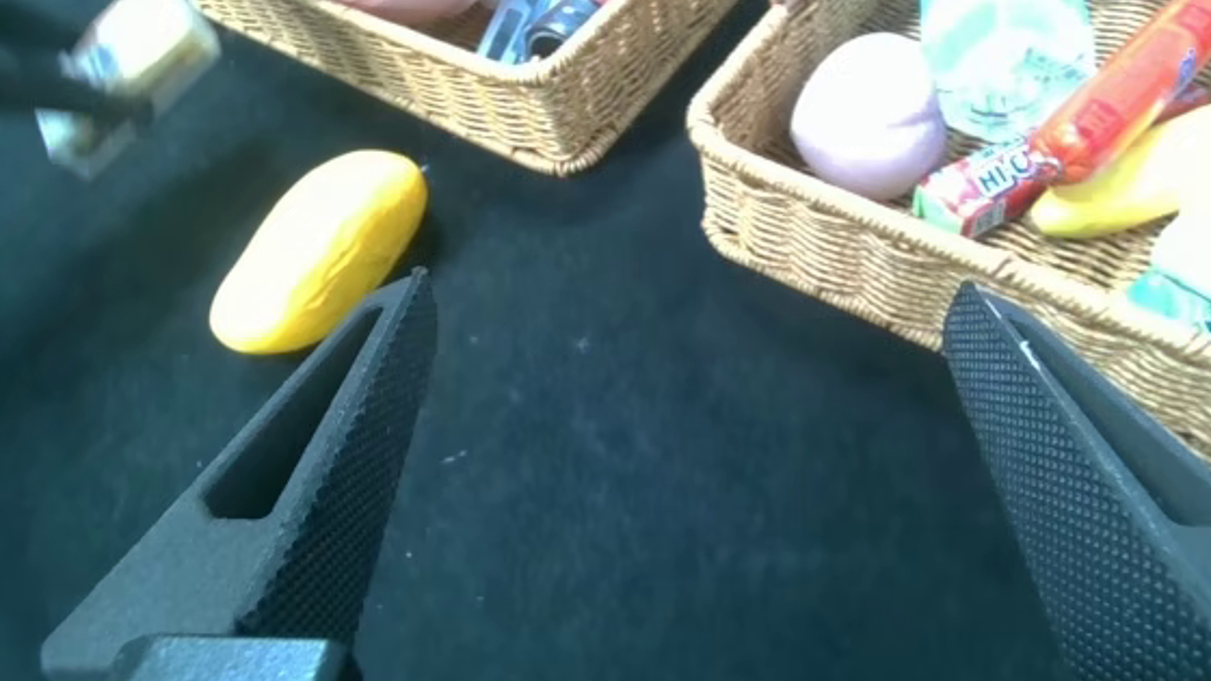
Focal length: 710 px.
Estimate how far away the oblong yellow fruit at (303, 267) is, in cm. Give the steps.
True span ≈ 11.9 cm
Edges: (226, 345), (410, 161)
Span in pixels = √((410 − 226)² + (345 − 161)²) = 260 px
Depth = focal length × true span ÷ span in pixels = 710 × 11.9 ÷ 260 = 32.5 cm
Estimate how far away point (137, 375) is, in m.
0.35
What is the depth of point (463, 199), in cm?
37.1
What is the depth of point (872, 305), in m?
0.28
